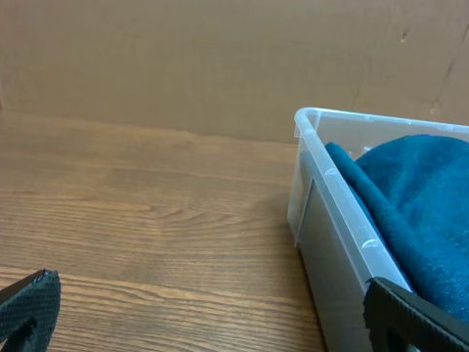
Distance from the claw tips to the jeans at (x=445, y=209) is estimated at 25.3 cm.
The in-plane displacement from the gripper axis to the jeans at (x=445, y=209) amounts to 19.3 cm to the right and 6.5 cm down.
